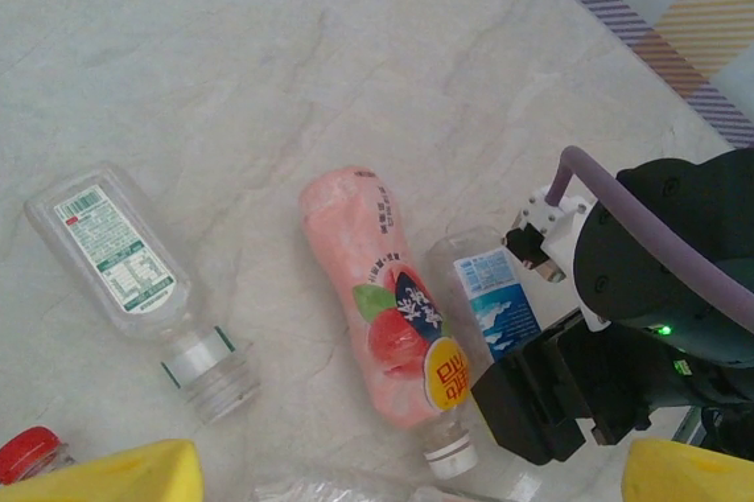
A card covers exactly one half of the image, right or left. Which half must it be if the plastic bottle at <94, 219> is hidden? Left.
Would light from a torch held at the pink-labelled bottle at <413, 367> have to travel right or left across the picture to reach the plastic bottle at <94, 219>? Left.
